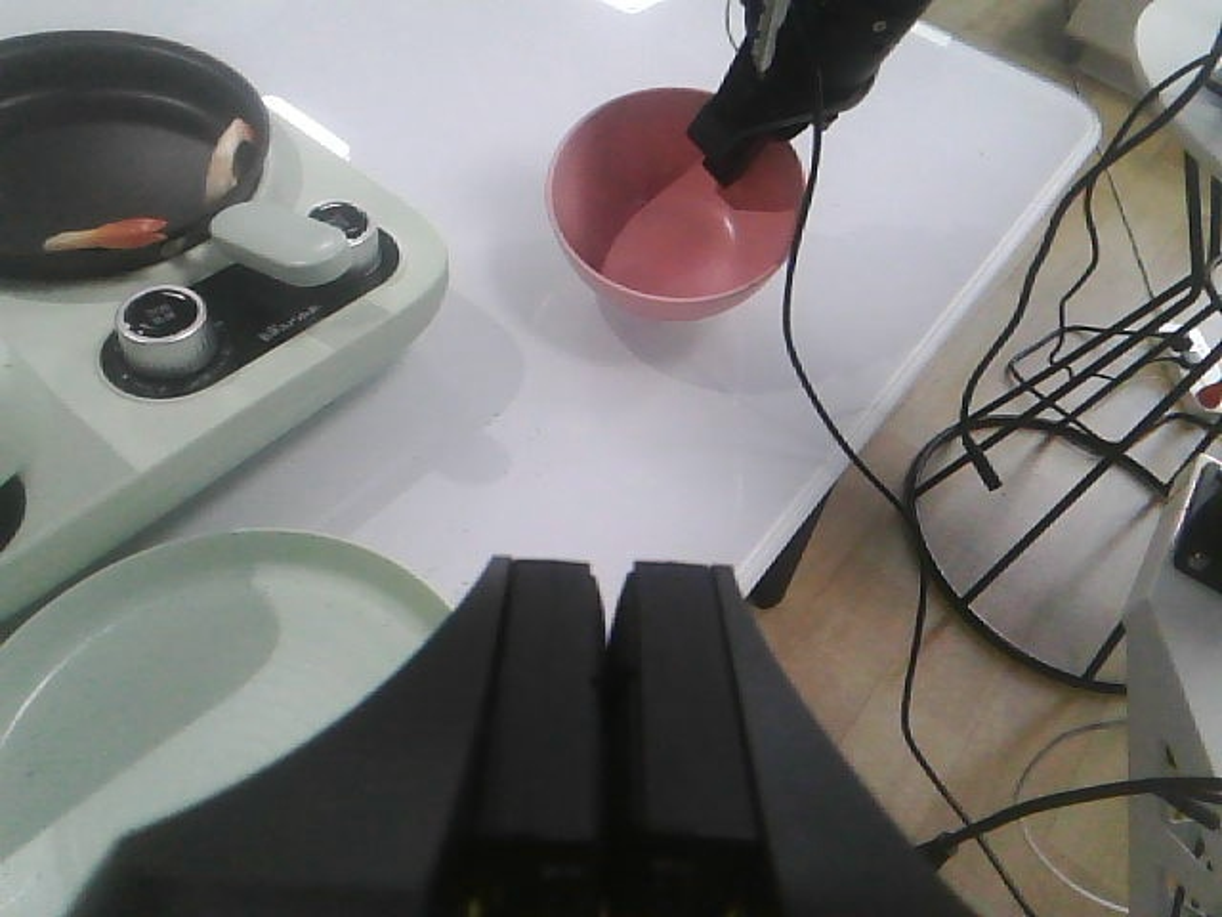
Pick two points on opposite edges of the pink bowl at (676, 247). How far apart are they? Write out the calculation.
Actual size ≈ 12.8 cm
Opposite edges: (565, 137), (774, 271)
Apparent size = √((774 - 565)² + (271 - 137)²) = 248 px
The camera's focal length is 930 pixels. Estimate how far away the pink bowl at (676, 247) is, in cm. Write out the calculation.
Depth = focal length · actual size / apparent size = 930 · 12.8 / 248 = 48.0 cm
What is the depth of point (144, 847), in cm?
6.3
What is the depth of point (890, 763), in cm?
126.9
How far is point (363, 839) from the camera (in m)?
0.065
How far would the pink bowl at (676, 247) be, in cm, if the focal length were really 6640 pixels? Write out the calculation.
Depth = focal length · actual size / apparent size = 6640 · 12.8 / 248 = 342.7 cm
